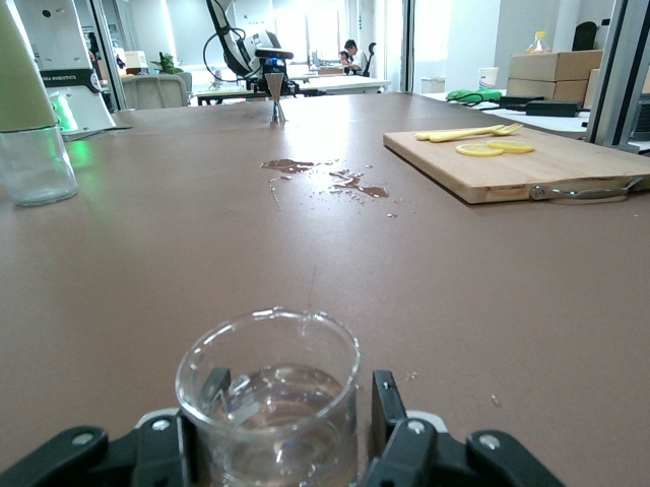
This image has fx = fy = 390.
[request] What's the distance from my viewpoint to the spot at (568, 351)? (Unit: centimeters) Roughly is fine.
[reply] around 19 cm
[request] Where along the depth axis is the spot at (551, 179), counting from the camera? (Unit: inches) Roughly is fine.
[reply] around 15 in
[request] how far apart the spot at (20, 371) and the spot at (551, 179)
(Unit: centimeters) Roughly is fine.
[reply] around 43 cm
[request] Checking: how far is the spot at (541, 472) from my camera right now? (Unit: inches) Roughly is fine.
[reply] around 4 in
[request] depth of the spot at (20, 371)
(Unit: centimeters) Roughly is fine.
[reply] around 19 cm
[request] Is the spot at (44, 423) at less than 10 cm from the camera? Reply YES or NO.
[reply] NO
